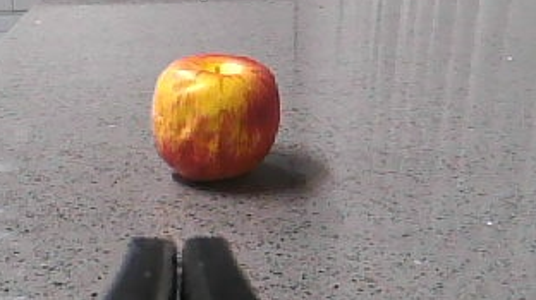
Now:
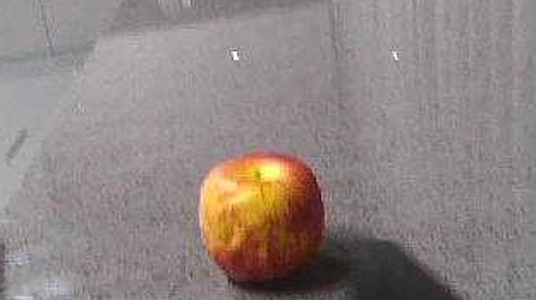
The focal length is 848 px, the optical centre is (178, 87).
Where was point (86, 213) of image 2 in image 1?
[33, 109]
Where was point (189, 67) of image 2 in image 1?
[155, 3]
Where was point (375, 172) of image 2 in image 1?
[332, 104]
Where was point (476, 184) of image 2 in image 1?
[433, 123]
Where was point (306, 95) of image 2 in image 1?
[271, 36]
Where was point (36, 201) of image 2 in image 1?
out of view
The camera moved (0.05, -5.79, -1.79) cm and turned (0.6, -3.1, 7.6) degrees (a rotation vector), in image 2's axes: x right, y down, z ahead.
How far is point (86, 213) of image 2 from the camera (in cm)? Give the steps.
Match in image 1: (33, 109)
Lens distortion: small
Without the rotation = (33, 109) rotated by (-0.6, 3.1, -7.6) degrees = (84, 133)
Parallax in y = 133 - 213 = -80 px
Pixels from centre = 133 - 87 = 46 px
Depth = (focal length * move down - pixels from centre * move ahead) / parallax = (848 * (-5.79) - 46 * (-1.79)) / (-80) = (-4909.92 - (-82.34)) / (-80) = -4827.58 / (-80) = 60.3 cm
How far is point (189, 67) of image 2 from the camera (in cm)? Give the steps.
Match in image 1: (155, 3)
Lens distortion: small
Without the rotation = (155, 3) rotated by (-0.6, 3.1, -7.6) degrees = (190, 13)
Parallax in y = 13 - 67 = -54 px
Pixels from centre = 13 - 87 = -74 px
Depth = (focal length * move down - pixels from centre * move ahead) / parallax = (848 * (-5.79) - (-74) * (-1.79)) / (-54) = (-4909.92 - 132.46) / (-54) = -5042.38 / (-54) = 93.4 cm
